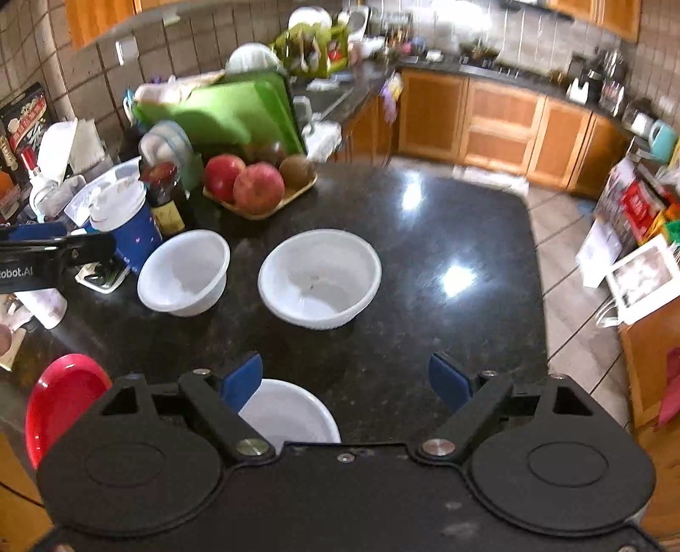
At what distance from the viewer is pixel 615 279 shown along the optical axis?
1.057 meters

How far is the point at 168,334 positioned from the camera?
352mm

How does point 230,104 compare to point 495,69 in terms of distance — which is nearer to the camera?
point 230,104

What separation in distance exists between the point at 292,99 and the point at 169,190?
1.186 ft

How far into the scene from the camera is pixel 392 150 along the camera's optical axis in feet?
8.123

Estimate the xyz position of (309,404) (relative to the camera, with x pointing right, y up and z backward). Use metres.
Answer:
(-0.031, -0.101, -0.244)

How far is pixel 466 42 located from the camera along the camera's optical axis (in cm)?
194.2

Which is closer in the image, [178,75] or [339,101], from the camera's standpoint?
[178,75]

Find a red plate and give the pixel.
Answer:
[64, 401]

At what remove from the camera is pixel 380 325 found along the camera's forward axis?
0.352m

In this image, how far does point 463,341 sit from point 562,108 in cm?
233.6

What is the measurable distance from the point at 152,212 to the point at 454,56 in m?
2.704

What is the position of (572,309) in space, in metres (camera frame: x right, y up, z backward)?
(1.267, -0.168, -1.457)

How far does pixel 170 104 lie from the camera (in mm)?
523

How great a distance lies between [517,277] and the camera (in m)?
0.385

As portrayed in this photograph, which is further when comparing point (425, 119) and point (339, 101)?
point (425, 119)

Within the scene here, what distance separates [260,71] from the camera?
53.8 centimetres

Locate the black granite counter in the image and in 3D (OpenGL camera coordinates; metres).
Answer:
(446, 221), at (0.152, 0.089, -0.462)

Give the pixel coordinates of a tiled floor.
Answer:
(582, 340)

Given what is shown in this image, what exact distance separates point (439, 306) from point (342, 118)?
99.8 centimetres
